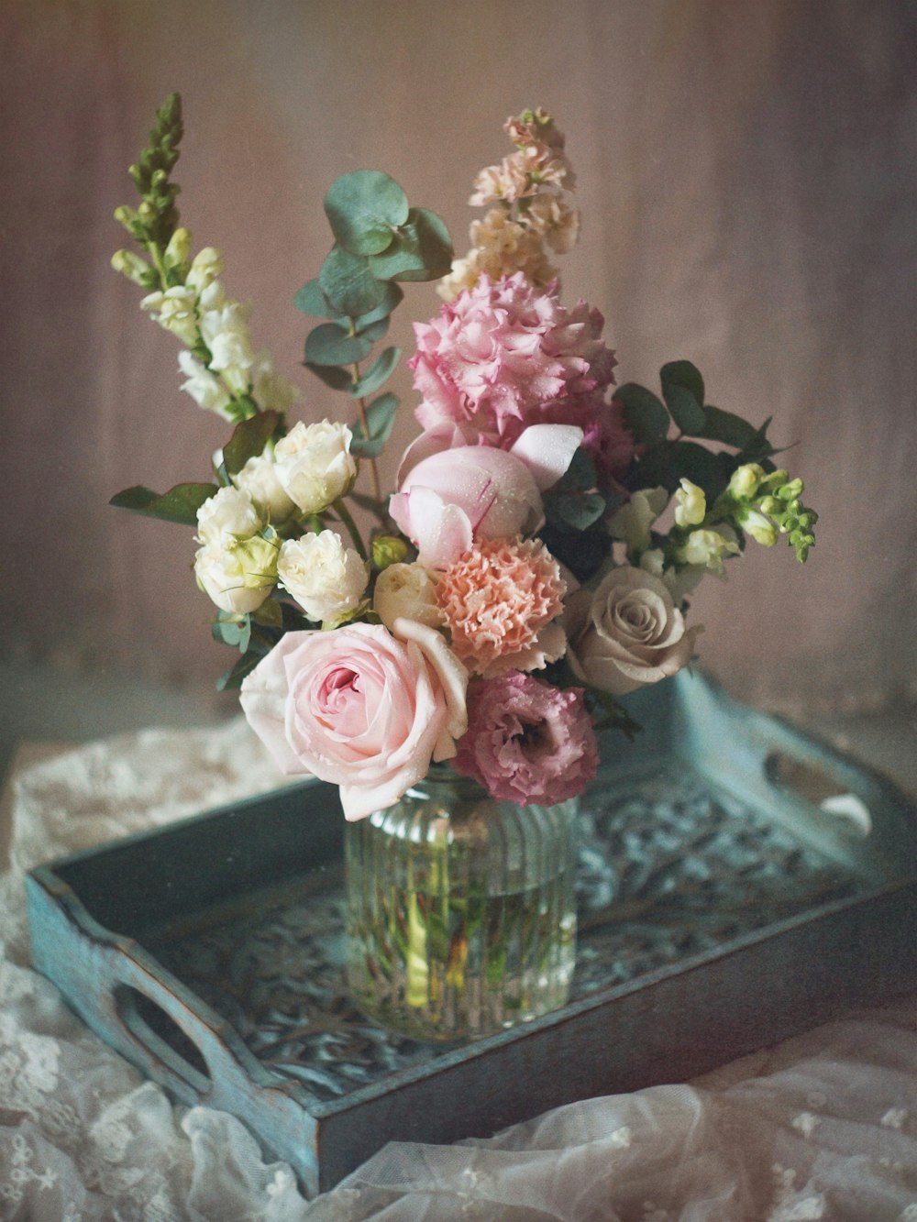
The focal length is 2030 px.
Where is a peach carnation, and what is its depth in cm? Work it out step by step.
Position in the image: (504, 606)
Opposite edges: (497, 539), (512, 668)
Size in the image = sqrt((512 - 497)**2 + (668 - 539)**2) = 130 px
True size ~ 5.3 cm
Depth = focal length * true size / size in the image = 2030 * 5.3 / 130 = 82.8 cm
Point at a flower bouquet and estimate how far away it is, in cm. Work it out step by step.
Position in the image: (450, 565)
Opposite edges: (384, 176), (509, 1019)
Size in the image = sqrt((509 - 384)**2 + (1019 - 176)**2) = 852 px
True size ~ 36.8 cm
Depth = focal length * true size / size in the image = 2030 * 36.8 / 852 = 87.7 cm
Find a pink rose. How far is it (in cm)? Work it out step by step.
Position in the image: (359, 708)
Opposite edges: (242, 705), (465, 710)
Size in the image = sqrt((465 - 242)**2 + (710 - 705)**2) = 223 px
True size ~ 9.1 cm
Depth = focal length * true size / size in the image = 2030 * 9.1 / 223 = 82.8 cm
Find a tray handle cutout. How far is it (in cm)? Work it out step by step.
Position in the image: (161, 1037)
Opposite edges: (116, 986), (209, 1088)
Size in the image = sqrt((209 - 116)**2 + (1088 - 986)**2) = 138 px
True size ~ 6.5 cm
Depth = focal length * true size / size in the image = 2030 * 6.5 / 138 = 95.6 cm
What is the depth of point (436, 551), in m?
0.837
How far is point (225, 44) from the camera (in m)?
1.250
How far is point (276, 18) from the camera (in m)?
1.250
